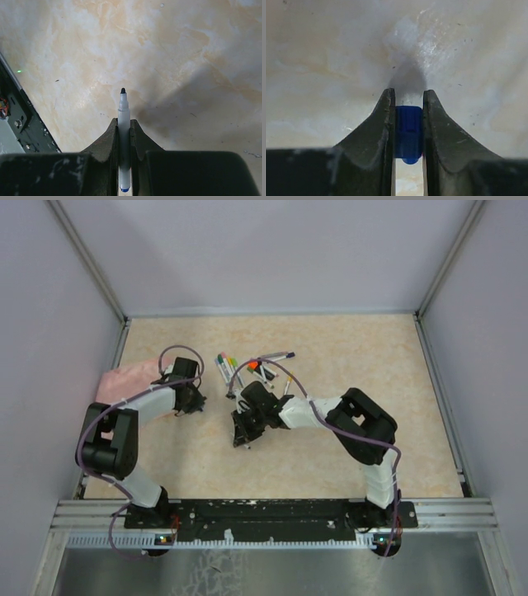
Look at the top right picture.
1. The blue cap near (407, 132): nearer than 6 centimeters to the end effector's fingertips?
Yes
